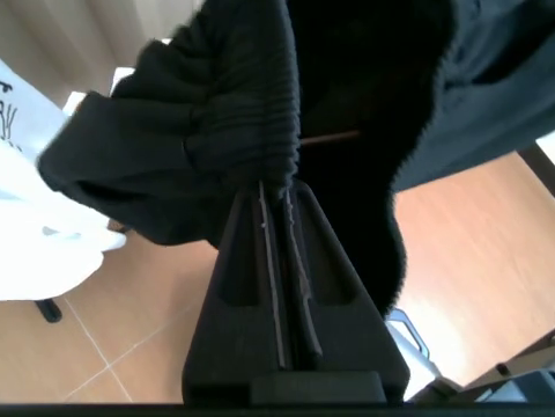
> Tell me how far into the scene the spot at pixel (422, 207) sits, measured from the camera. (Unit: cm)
141.7 centimetres
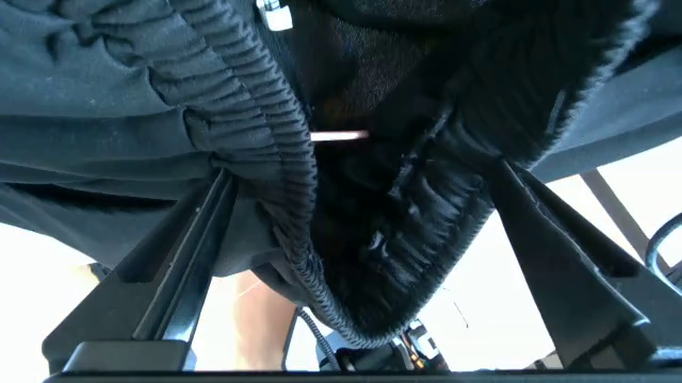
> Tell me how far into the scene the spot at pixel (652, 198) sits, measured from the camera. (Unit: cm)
124.6 centimetres
